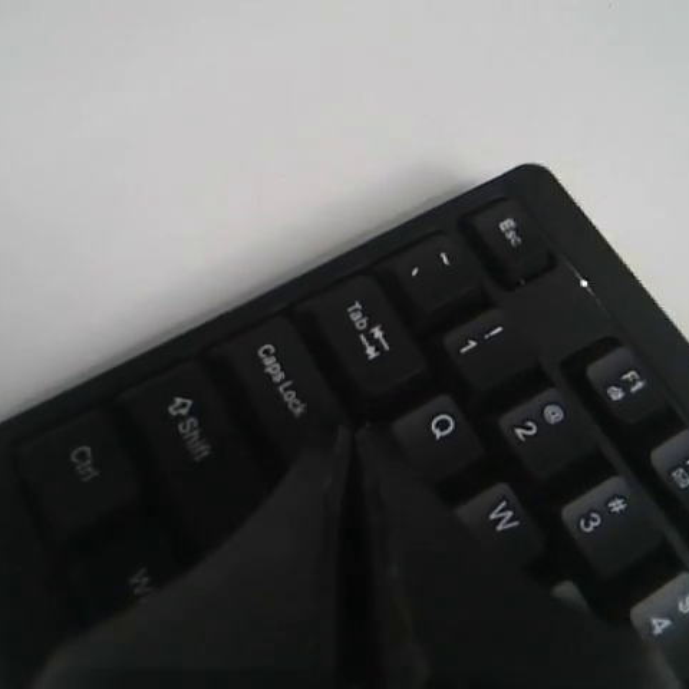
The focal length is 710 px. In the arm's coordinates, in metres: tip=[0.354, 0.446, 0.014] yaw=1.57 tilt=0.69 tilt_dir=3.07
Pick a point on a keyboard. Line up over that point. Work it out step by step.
Keyboard: at (484, 330)
Where the gripper would land: (340, 522)
Offset right in the picture ≈ 0.027 m
Offset up in the picture ≈ 0.036 m
Picture right, in the arm's axes = (cos(yaw), sin(yaw)) = (cos(1.57), sin(1.57)) = (0.001, 1.000)
Picture up, in the arm's axes = (-sin(yaw), cos(yaw)) = (-1.000, 0.001)
Move = offset right · picture right + offset up · picture up = 0.027 · (0.001, 1.000) + 0.036 · (-1.000, 0.001) = (-0.036, 0.027) m
Goal = tip + move = (0.354, 0.446) + (-0.036, 0.027) = (0.318, 0.473) m
Distance to move = √((-0.036)² + 0.027²) = 0.045 m
Lined up before the move (within 0.02 m)? 0.045 ≥ 0.02, so no
